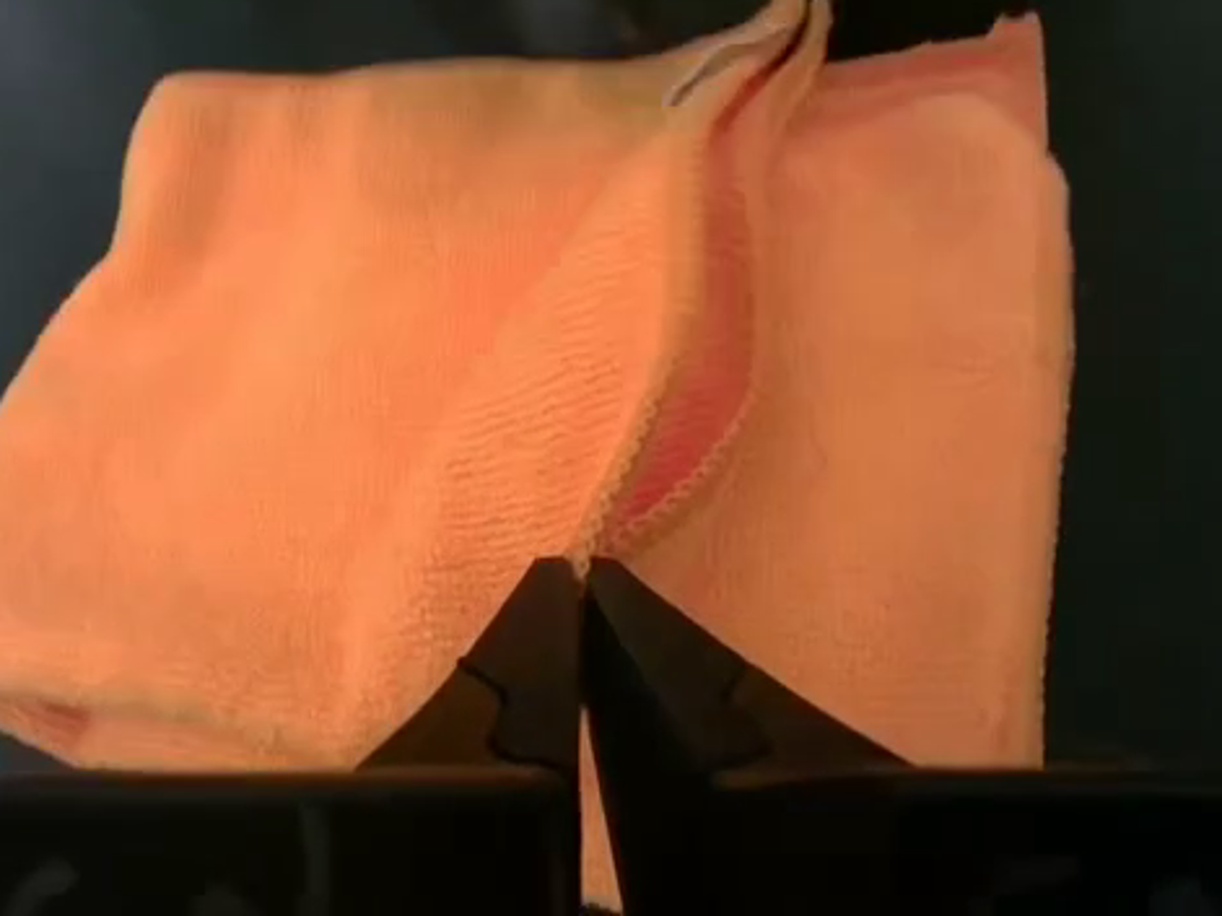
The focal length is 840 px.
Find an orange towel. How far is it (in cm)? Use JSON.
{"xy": [509, 315], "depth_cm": 16.6}
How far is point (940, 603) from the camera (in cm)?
12.5
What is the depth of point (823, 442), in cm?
13.9
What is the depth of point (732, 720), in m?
0.065
